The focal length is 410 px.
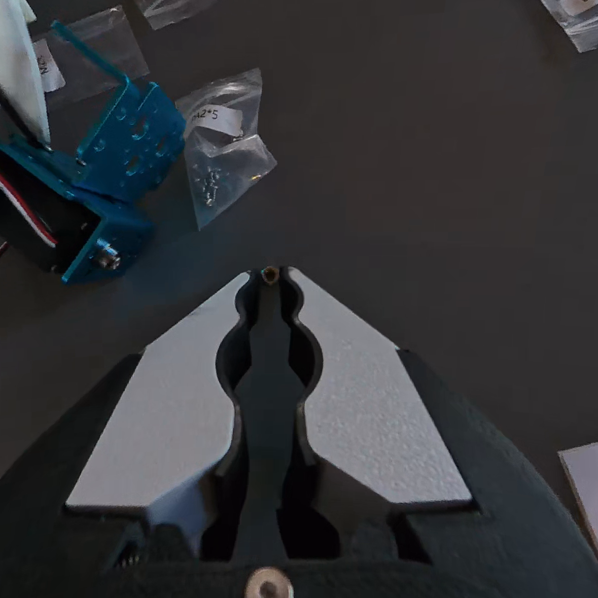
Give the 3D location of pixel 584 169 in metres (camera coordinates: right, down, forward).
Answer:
(0.110, -0.050, 0.168)

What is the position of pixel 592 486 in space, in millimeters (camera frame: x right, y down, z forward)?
(94, 61, 136)

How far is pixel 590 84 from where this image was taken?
7.02 inches

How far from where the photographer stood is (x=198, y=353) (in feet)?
0.308

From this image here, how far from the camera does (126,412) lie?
78mm

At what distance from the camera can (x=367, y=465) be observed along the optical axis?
0.230 feet

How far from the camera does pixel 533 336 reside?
150 mm

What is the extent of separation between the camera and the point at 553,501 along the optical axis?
0.216ft

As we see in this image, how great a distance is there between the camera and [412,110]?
0.175 m

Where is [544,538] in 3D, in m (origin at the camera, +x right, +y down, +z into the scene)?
(0.036, 0.035, 0.061)

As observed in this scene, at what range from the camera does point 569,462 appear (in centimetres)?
13.8

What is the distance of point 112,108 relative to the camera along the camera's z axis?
108 mm
